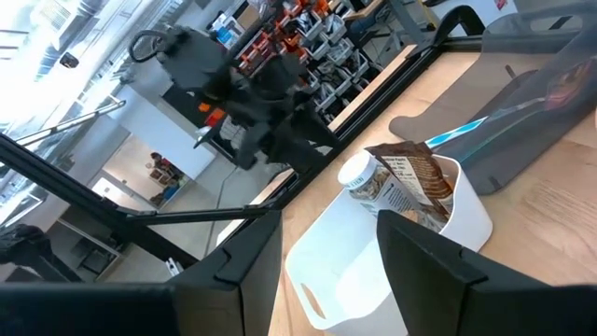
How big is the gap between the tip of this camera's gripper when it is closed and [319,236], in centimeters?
25.2

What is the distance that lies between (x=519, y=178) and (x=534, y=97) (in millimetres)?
87

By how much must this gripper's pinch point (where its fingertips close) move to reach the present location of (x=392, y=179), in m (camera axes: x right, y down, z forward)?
(0.076, -0.009, 0.172)

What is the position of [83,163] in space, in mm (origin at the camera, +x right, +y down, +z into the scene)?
(-3350, -95, 4617)

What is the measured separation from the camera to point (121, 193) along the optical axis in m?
4.777

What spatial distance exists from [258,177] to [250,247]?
3640mm

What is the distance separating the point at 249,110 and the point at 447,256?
0.353m

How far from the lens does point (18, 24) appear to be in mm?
3199

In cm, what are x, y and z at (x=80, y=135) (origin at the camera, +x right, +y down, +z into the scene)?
(-332.5, -51.8, 452.2)

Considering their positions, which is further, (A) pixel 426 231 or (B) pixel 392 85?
(B) pixel 392 85

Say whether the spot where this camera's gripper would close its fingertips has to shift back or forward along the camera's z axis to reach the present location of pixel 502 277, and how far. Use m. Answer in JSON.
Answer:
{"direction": "back", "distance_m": 0.050}

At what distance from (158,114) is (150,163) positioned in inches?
31.63

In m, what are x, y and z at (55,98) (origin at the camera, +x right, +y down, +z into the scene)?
(-3.120, -0.912, 3.801)

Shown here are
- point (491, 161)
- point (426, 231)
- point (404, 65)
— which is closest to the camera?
point (426, 231)

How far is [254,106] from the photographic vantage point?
0.392 metres

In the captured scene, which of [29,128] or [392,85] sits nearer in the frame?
[392,85]

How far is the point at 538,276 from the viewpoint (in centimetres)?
23.5

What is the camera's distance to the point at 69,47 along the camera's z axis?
352.3 centimetres

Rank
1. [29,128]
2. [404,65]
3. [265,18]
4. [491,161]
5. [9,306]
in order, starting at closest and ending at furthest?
[9,306] → [491,161] → [404,65] → [265,18] → [29,128]

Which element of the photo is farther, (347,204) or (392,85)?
(392,85)

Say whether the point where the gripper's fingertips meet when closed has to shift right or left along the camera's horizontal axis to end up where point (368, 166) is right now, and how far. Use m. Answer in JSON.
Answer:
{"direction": "right", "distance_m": 0.052}

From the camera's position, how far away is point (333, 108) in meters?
2.288

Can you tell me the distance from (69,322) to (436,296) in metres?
0.068

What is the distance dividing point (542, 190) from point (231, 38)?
215.1cm

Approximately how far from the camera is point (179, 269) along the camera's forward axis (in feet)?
2.214

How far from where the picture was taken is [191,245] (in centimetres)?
384.0

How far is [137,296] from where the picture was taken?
0.035 m
